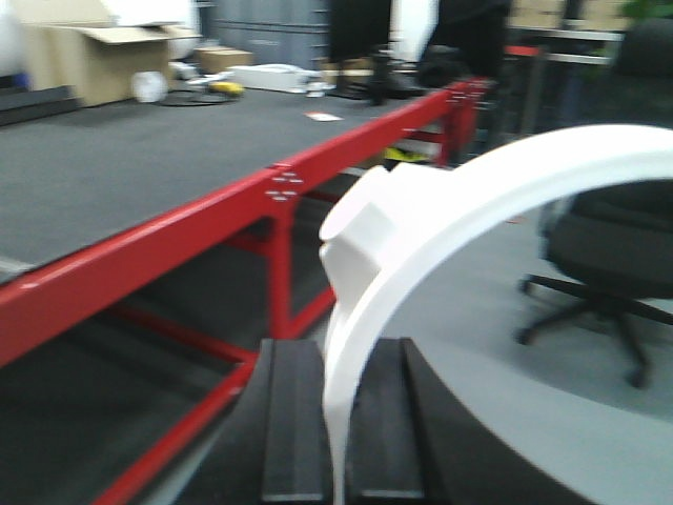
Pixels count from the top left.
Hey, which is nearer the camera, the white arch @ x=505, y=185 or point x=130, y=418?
the white arch @ x=505, y=185

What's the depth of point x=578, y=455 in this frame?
about 158.3cm

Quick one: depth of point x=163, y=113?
about 143.4cm

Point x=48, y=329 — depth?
about 77.2cm

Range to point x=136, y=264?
about 87.8cm

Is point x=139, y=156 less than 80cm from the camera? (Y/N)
N

